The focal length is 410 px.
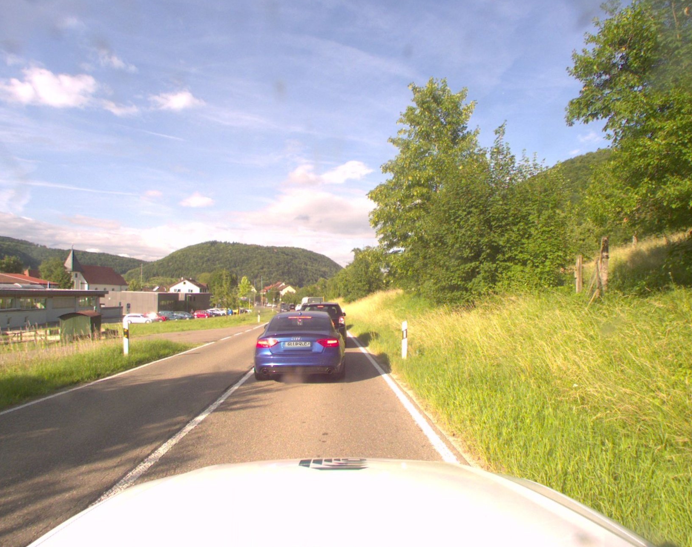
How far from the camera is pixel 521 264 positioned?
18.7m

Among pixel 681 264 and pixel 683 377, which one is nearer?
pixel 683 377

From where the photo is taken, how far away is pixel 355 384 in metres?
7.69

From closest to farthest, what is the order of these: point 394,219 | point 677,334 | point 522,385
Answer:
point 522,385 → point 677,334 → point 394,219

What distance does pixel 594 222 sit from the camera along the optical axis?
26.7ft

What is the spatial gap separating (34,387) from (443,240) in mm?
15978

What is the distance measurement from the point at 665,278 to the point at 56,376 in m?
13.1

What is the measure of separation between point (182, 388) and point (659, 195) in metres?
8.41

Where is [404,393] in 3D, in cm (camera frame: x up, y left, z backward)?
(-202, -98, -695)

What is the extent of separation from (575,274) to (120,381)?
1523 centimetres

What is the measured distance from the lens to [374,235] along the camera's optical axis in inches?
1063

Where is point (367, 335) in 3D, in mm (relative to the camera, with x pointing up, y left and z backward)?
(-2477, -804, -16418)

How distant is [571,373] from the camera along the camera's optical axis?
5425 mm

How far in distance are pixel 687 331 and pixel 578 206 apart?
8.65 ft

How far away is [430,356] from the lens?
986 cm

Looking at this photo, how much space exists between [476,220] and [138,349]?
43.4 feet

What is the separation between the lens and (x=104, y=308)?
241ft

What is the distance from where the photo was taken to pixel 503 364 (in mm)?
7702

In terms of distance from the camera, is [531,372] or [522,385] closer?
[522,385]

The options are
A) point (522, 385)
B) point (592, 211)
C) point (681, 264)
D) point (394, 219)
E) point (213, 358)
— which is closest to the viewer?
point (522, 385)

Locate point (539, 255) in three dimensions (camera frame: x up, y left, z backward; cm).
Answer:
(67, -761, -1684)

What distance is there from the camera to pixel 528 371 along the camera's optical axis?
6.83 meters
